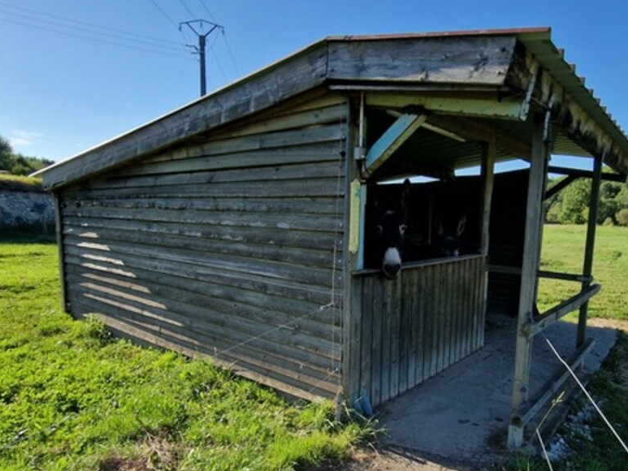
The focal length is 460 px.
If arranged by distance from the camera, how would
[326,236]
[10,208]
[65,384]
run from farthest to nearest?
[10,208], [65,384], [326,236]

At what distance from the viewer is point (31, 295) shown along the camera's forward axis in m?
9.49

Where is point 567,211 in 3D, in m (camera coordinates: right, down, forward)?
(29.11, -2.84, 49.02)

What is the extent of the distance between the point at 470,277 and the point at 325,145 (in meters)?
2.66

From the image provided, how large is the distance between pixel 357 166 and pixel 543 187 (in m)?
1.47

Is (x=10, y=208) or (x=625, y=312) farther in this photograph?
(x=10, y=208)

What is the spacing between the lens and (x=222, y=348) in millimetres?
5128

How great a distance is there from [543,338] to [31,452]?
570 cm

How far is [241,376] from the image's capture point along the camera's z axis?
4.83 meters

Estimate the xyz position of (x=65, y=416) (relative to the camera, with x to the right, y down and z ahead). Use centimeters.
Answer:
(-208, 156, 416)

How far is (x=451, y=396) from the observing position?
4328 mm

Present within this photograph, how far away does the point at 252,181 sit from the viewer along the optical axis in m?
4.69

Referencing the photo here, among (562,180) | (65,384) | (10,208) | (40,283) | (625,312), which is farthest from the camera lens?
(10,208)

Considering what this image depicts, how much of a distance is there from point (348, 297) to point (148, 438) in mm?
1917

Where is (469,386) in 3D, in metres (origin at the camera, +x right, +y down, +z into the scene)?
(1.66, 1.60, 4.57)

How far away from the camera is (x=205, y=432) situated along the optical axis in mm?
3708

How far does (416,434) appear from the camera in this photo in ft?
12.0

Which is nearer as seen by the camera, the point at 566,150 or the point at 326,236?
the point at 326,236

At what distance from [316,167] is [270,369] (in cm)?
202

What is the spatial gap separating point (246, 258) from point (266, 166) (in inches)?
37.8

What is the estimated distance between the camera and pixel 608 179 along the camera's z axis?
543 centimetres

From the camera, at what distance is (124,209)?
6.56 m

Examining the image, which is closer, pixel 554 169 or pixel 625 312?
pixel 554 169
